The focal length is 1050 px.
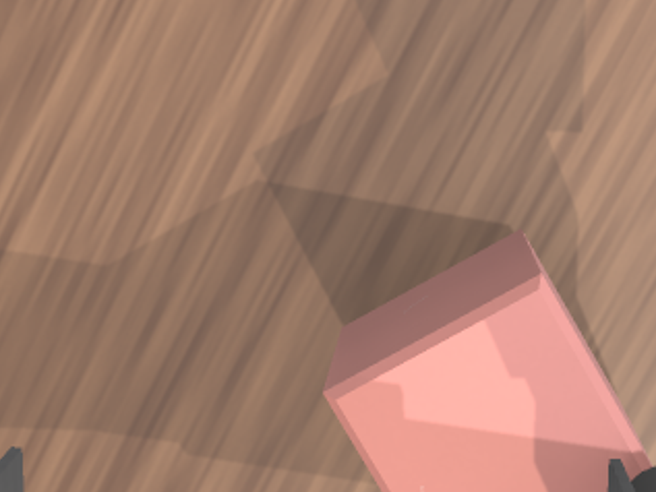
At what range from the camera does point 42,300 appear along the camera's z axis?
0.15 meters

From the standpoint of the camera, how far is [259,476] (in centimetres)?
15.0

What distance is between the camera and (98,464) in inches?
5.96

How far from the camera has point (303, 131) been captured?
0.14 m

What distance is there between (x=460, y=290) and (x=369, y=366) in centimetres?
1.6

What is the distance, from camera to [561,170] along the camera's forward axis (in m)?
0.14

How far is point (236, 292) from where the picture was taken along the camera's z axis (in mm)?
144

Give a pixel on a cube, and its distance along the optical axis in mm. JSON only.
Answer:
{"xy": [481, 414], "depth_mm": 116}

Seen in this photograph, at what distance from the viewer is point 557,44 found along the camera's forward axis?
133mm

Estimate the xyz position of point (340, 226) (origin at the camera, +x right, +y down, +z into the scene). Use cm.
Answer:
(0.2, -0.3, 14.1)

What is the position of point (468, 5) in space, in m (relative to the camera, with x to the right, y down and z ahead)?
(0.018, -0.031, 0.133)

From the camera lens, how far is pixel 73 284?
146 millimetres
